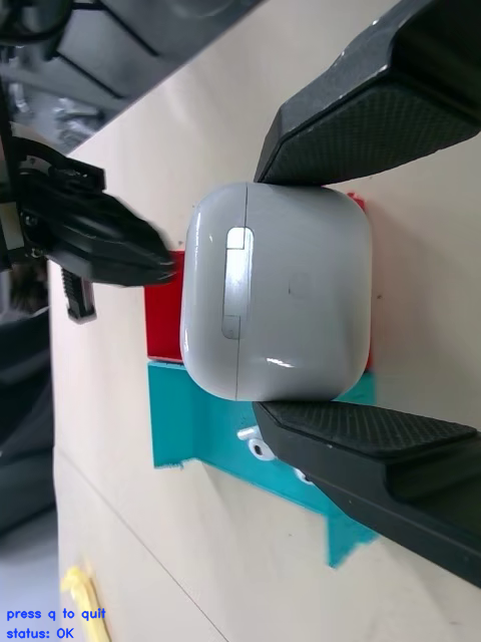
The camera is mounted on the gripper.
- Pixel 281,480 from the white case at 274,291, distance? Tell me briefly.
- Somewhere around 17.1 cm.
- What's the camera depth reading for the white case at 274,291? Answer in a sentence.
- The white case at 274,291 sits about 8.8 cm away.
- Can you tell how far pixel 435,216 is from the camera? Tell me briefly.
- About 14.3 cm from the camera.
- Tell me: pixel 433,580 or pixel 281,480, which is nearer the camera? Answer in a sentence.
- Pixel 433,580 sits closer.
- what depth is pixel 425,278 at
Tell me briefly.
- Roughly 14.9 cm.
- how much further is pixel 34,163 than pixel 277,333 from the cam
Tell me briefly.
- 8.1 cm, approximately.
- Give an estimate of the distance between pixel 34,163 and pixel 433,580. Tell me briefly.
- About 24.2 cm, straight-line.
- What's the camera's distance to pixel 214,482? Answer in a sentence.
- The depth is 28.6 cm.
